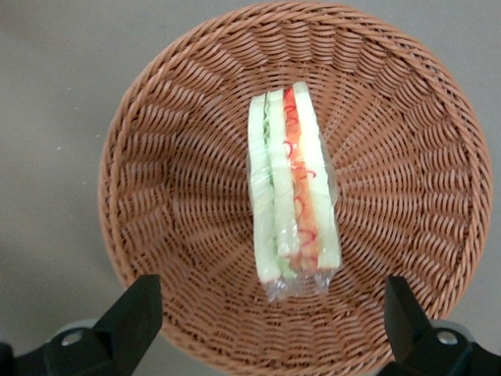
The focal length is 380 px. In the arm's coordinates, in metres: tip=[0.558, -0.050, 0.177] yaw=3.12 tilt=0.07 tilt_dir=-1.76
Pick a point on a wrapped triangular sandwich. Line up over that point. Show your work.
Wrapped triangular sandwich: at (292, 190)
Where the gripper would land: (280, 247)
Gap right in the picture ~ 0.006 m
Gap up in the picture ~ 0.028 m
Picture right, in the arm's axes = (cos(yaw), sin(yaw)) = (cos(3.12), sin(3.12)) = (-1.000, 0.022)
Picture up, in the arm's axes = (-sin(yaw), cos(yaw)) = (-0.022, -1.000)
Move = gap right * picture right + gap up * picture up = 0.006 * (-1.000, 0.022) + 0.028 * (-0.022, -1.000) = (-0.007, -0.028) m
Goal = tip + move = (0.558, -0.050) + (-0.007, -0.028) = (0.551, -0.078) m
Length of the move = sqrt((-0.007)**2 + (-0.028)**2) = 0.029 m
Lined up before moving (within 0.02 m)? 0.029 >= 0.02, so no
